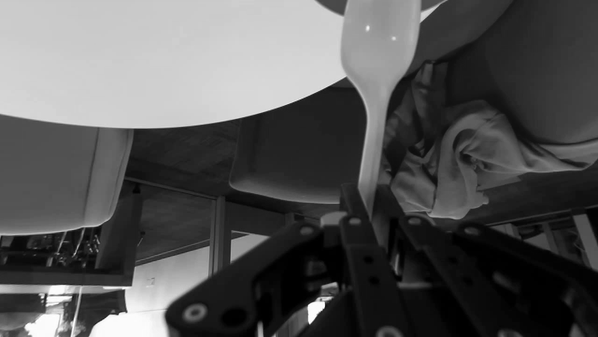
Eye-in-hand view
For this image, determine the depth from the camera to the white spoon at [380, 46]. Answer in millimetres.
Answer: The camera sees the white spoon at [380, 46] at a depth of 163 mm.
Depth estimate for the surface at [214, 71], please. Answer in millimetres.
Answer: Measured from the camera, the surface at [214, 71] is 500 mm away.
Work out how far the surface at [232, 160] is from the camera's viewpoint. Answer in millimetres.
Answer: The distance between the lens and the surface at [232, 160] is 2666 mm.
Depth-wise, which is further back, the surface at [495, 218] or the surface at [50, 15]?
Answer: Out of the surface at [495, 218] and the surface at [50, 15], the one further from the camera is the surface at [495, 218].
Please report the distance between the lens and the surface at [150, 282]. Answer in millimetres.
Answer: The distance from the camera to the surface at [150, 282] is 4538 mm.
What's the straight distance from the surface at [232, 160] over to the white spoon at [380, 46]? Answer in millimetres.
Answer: In the real scene, the surface at [232, 160] and the white spoon at [380, 46] are separated by 2569 mm, point to point.
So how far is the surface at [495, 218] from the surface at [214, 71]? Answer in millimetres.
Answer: A straight line from the surface at [495, 218] to the surface at [214, 71] would be 5116 mm long.
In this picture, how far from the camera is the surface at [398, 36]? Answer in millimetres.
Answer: The camera depth at the surface at [398, 36] is 163 mm.
